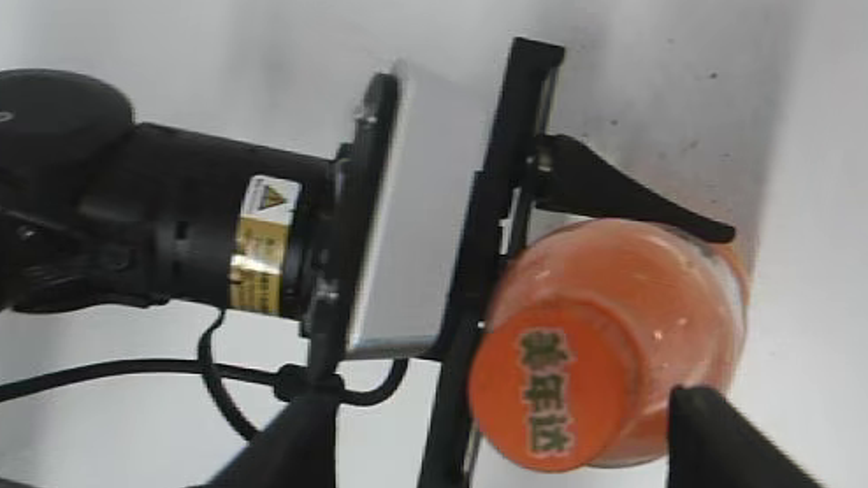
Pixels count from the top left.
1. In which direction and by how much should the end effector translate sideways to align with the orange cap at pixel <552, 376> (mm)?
11 mm right
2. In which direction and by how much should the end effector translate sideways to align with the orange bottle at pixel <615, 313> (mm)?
26 mm right
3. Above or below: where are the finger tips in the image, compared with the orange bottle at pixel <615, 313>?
below
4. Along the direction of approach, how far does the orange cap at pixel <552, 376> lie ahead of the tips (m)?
around 0.053 m
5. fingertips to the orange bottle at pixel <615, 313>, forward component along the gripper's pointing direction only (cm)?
around 6.8 cm
